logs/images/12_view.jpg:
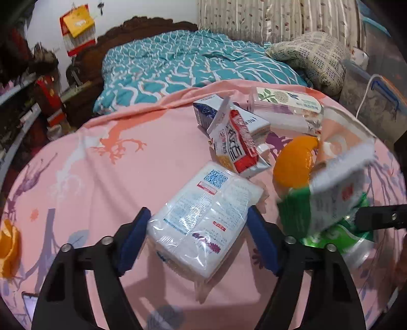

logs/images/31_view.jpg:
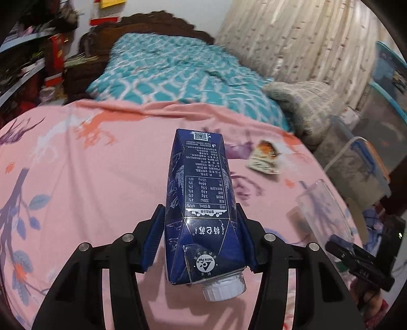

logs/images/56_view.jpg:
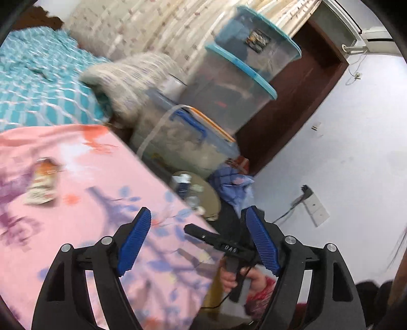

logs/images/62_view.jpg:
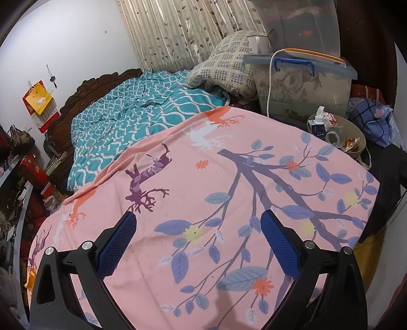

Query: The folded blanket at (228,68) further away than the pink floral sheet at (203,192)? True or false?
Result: true
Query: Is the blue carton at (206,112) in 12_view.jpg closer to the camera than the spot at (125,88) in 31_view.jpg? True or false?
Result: true
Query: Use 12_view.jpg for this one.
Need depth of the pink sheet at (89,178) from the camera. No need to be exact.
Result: 203 millimeters
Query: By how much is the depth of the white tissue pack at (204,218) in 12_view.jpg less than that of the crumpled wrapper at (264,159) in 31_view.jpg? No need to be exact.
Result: 230 millimeters
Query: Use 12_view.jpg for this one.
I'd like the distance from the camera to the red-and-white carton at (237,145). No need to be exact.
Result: 152 millimeters
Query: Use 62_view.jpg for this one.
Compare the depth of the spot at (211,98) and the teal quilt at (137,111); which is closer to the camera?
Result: the spot at (211,98)
